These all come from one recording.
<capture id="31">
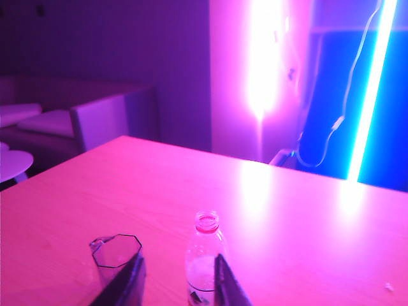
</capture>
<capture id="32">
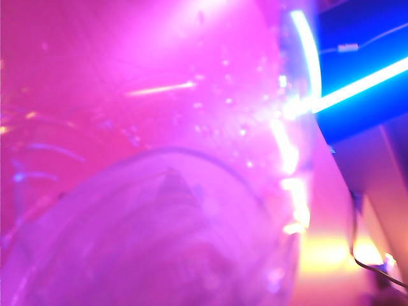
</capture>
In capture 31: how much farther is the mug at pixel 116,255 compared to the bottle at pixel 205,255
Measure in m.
0.14
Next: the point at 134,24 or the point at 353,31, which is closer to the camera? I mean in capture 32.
point at 134,24
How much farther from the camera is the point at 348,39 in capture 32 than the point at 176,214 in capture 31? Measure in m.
0.16
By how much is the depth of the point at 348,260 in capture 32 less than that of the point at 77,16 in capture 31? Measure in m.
1.89
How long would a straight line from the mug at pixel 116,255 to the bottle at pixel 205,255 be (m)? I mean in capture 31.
0.22
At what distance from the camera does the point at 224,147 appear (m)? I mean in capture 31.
1.76
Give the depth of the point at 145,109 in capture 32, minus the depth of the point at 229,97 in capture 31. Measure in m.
-1.33
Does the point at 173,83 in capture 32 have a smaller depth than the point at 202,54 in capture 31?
yep
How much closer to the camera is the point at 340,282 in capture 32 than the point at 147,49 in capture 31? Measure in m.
1.74
